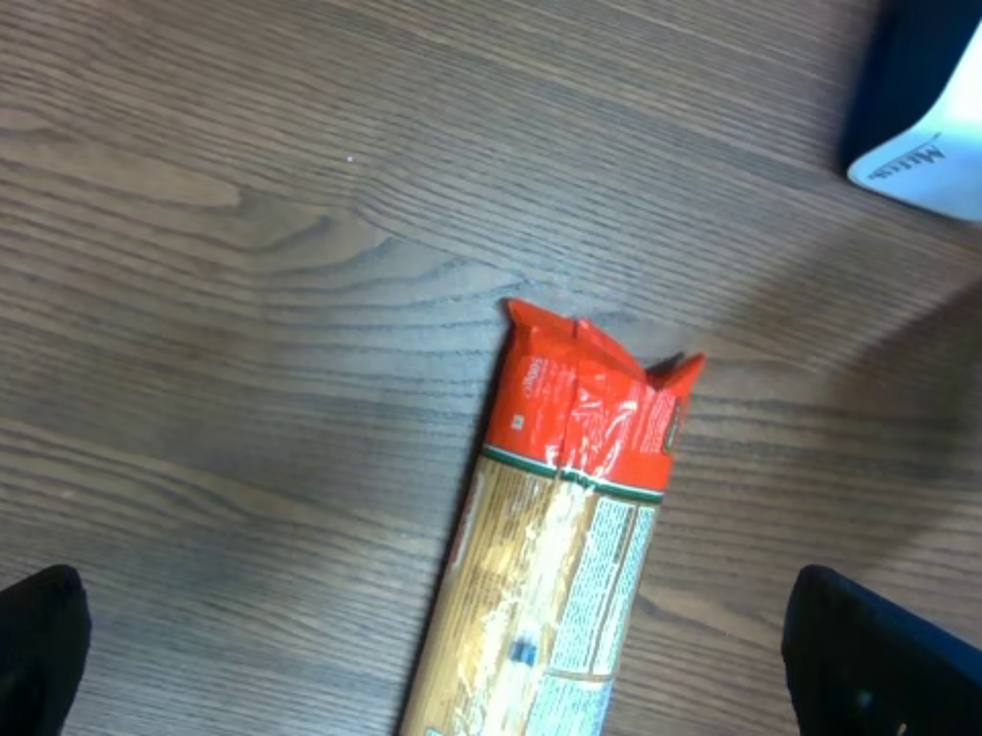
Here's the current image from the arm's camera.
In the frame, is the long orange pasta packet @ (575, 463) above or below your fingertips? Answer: In the frame, the long orange pasta packet @ (575, 463) is above the fingertips.
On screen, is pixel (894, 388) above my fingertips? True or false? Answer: True.
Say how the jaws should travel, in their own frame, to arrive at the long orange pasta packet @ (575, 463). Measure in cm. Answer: You'd move 6.2 cm right, 8.2 cm down and 15.8 cm forward.
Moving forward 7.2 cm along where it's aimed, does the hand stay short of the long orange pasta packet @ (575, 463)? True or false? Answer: true
